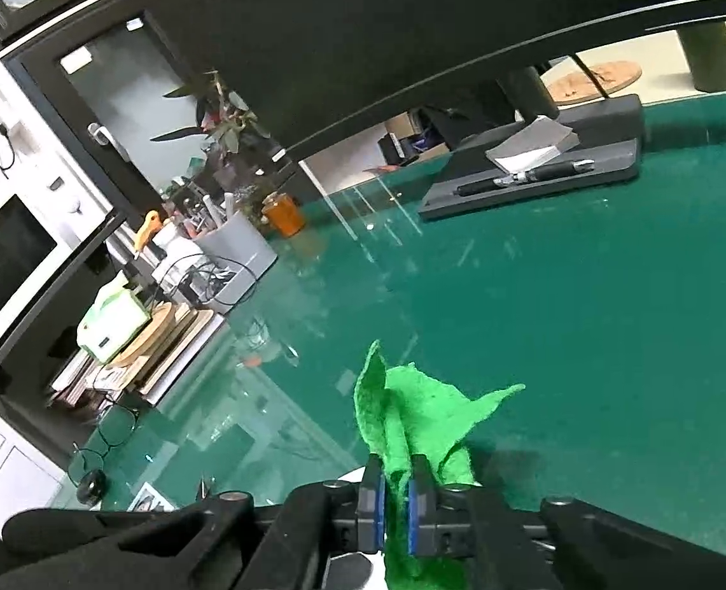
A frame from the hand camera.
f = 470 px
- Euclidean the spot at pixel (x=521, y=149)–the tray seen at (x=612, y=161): 10.8 centimeters.
